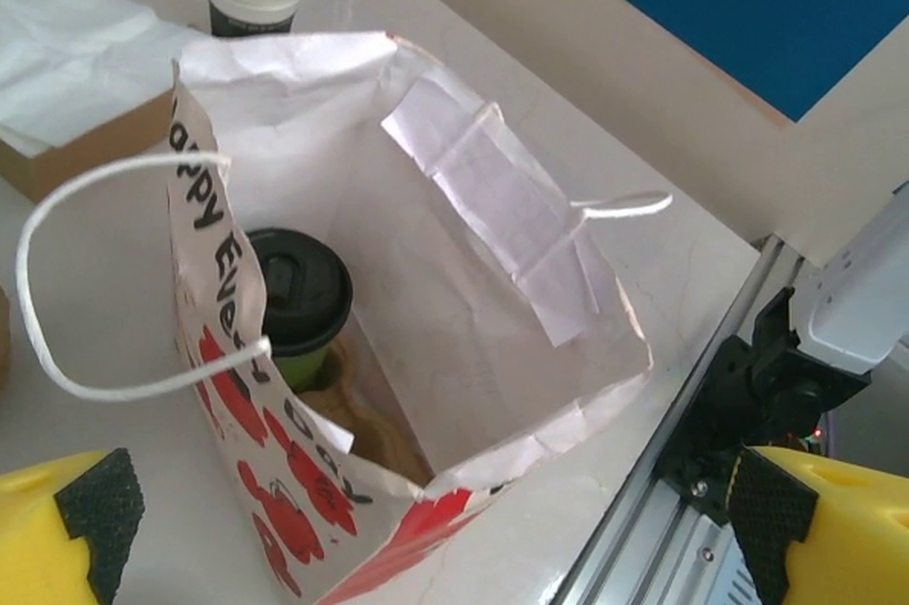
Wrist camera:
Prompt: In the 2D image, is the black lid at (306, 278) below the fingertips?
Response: no

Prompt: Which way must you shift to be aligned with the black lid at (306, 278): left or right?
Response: left

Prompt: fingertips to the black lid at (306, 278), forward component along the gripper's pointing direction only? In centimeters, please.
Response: 24.2

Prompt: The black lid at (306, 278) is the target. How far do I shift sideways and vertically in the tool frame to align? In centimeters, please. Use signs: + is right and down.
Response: (-7.0, 9.3)

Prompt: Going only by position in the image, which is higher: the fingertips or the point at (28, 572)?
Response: the fingertips

